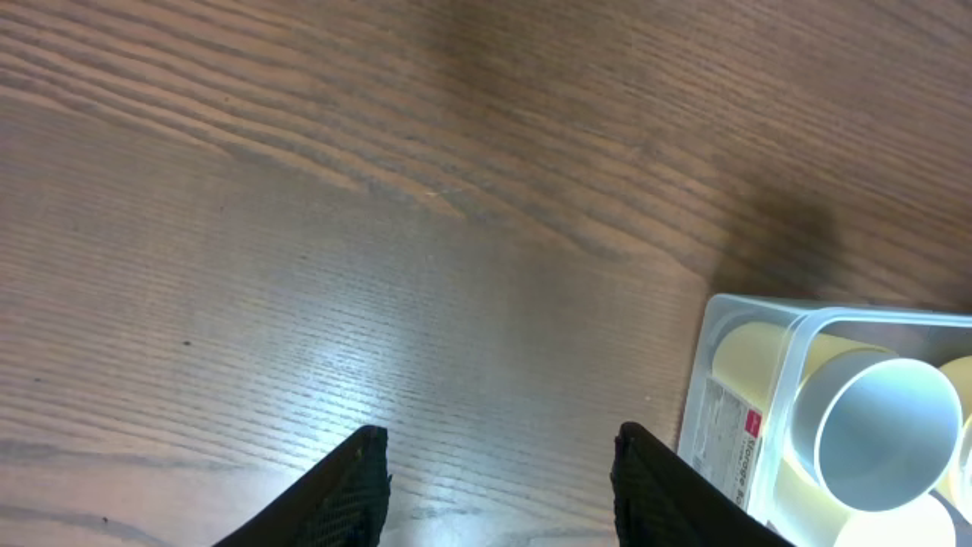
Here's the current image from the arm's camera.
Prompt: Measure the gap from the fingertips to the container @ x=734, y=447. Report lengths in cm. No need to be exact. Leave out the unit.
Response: 22

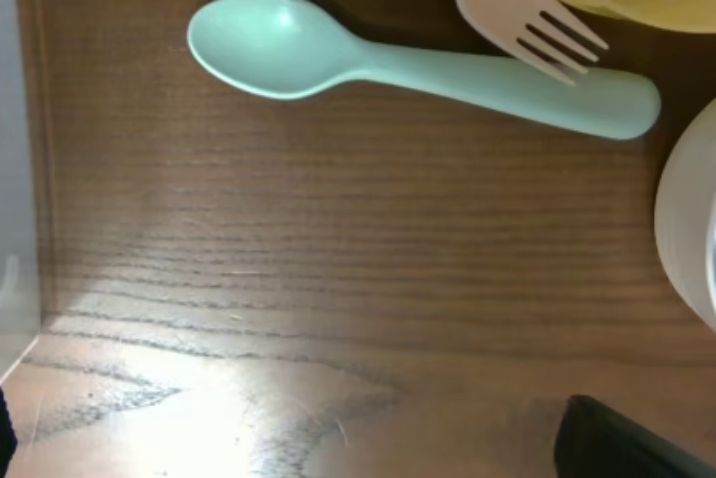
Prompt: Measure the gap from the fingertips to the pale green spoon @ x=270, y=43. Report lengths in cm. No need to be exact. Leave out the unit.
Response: 13

